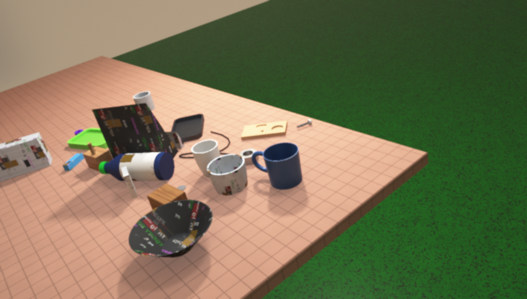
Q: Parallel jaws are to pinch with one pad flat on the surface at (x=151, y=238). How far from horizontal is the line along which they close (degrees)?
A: 45
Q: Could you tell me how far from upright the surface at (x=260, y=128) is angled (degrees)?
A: 86
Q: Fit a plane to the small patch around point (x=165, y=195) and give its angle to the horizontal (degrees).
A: 0
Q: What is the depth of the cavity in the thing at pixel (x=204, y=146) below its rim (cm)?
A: 6.3
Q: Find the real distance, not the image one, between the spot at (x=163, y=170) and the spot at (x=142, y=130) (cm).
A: 11.7
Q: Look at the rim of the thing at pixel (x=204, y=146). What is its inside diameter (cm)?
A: 5.5
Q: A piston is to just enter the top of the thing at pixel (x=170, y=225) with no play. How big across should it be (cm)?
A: 14.6
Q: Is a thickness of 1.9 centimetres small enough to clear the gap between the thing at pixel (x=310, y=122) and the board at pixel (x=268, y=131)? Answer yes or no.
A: Yes.
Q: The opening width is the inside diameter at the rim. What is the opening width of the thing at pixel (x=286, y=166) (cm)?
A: 7.0
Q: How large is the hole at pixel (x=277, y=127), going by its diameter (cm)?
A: 3.1
